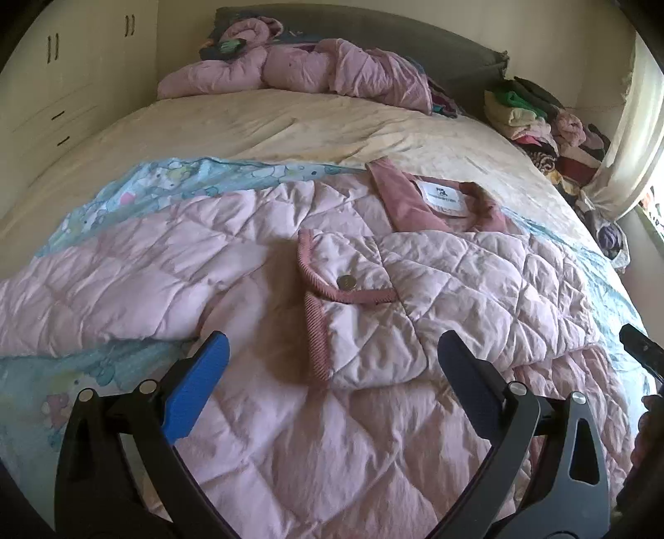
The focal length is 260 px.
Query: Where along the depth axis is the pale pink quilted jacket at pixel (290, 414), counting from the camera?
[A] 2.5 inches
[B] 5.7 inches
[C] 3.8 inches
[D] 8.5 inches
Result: [B]
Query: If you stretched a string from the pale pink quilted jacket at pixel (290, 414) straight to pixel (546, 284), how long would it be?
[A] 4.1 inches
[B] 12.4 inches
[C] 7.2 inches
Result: [B]
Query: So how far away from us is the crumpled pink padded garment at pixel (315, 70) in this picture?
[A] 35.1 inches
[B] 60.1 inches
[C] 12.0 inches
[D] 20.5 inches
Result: [A]
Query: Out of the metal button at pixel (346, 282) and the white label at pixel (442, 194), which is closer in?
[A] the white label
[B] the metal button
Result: [B]
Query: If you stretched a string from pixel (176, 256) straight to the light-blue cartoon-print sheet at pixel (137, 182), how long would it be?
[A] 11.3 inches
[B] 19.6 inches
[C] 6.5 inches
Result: [A]
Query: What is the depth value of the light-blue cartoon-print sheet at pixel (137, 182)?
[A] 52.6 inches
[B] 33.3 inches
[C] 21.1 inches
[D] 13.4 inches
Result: [D]
